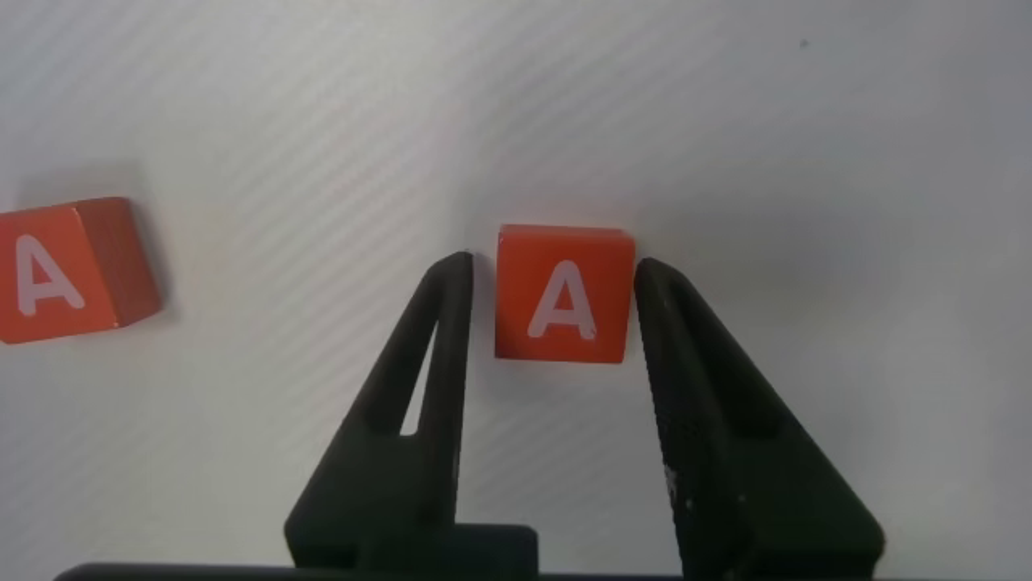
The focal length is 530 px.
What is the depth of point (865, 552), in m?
0.070
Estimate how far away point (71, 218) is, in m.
0.109
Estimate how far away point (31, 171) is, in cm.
12.1
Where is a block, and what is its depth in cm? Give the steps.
Pixel: (565, 265)
Opposite edges: (561, 361), (567, 228)
Size in pixels = sqrt((567 - 561)^2 + (361 - 228)^2) = 133 px
Real size: about 2.9 cm
Distance = focal length * real size / size in pixels = 530 * 2.9 / 133 = 11.6 cm
